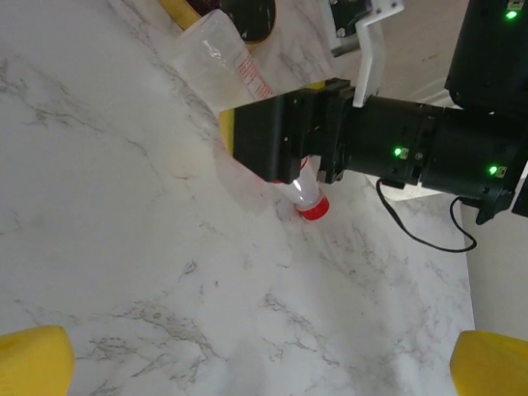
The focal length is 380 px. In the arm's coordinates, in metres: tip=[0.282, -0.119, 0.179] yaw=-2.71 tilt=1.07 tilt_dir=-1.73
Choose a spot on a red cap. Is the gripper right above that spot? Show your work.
Red cap: pixel (312, 206)
Where the gripper would land: (46, 343)
Gap right in the picture ≈ 0.212 m
Gap up in the picture ≈ 0.133 m
Picture right, in the arm's axes = (cos(yaw), sin(yaw)) = (cos(-2.71), sin(-2.71)) = (-0.908, -0.418)
Picture up, in the arm's axes = (-sin(yaw), cos(yaw)) = (0.418, -0.908)
Move = gap right × picture right + gap up × picture up = 0.212 × (-0.908, -0.418) + 0.133 × (0.418, -0.908) = (-0.137, -0.209) m
New position = tip + move = (0.282, -0.119) + (-0.137, -0.209) = (0.145, -0.328) m
Distance to move = √((-0.137)² + (-0.209)²) = 0.250 m
Lined up (within 0.02 m)? 0.250 ≥ 0.02, so no
